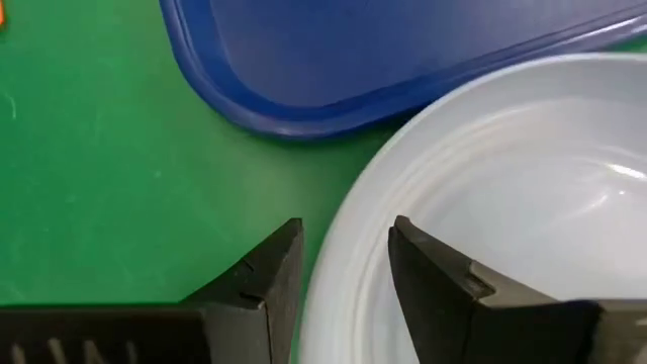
1. What's the length of the vector from the point at x=113, y=277 to the plate @ x=505, y=202? [cm] Round it. Answer in a sentence.
The distance of the point at x=113, y=277 from the plate @ x=505, y=202 is about 20 centimeters.
2. How far from the camera would you say the plate @ x=505, y=202 is? [cm] Round it. Tell me briefly.
The plate @ x=505, y=202 sits 16 centimeters from the camera.
3. Which of the two, the point at x=206, y=84 or the point at x=394, y=225, is further from the camera? Answer in a sentence.
As for the point at x=206, y=84 and the point at x=394, y=225, the farther away is the point at x=206, y=84.
4. What's the camera depth reading for the point at x=113, y=277? [cm] Round it. Answer in a sentence.
The camera is separated from the point at x=113, y=277 by 17 centimeters.
5. Is the camera more than 20 centimeters away from the point at x=558, y=61? (yes/no)
No
6. Please estimate how far the point at x=153, y=14 lies from the point at x=558, y=61. [cm] Round it. Answer in a sentence.
A string stretched from the point at x=153, y=14 to the point at x=558, y=61 would measure 21 centimeters.
7. Looking at this photo, what's the depth of the point at x=153, y=14? [cm] Round it. Answer in a sentence.
The camera's distance to the point at x=153, y=14 comes out to 18 centimeters.
8. How far does the point at x=297, y=254 lie from the point of view of this shot? [cm] Round it. Answer in a sentence.
The estimated depth of the point at x=297, y=254 from the camera is 9 centimeters.
